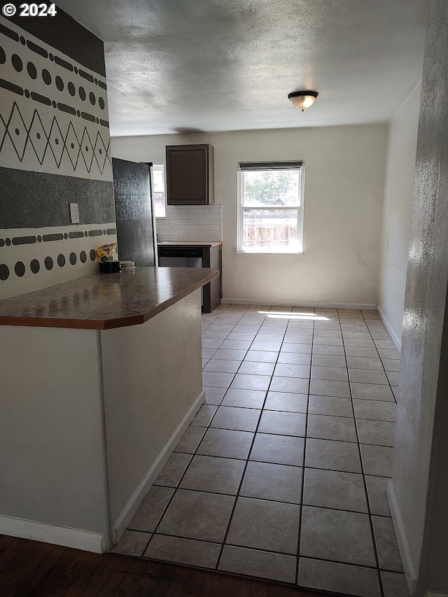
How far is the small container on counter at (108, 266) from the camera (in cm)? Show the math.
Opposite edges: (98, 267), (120, 266)
Actual size ≈ 14.2 cm
Size in the image = √((120 - 98)² + (267 - 266)²) = 22 px
Focal length ≈ 420 px
Distance = focal length · actual size / size in the image = 420 · 14.2 / 22 = 271.1 cm
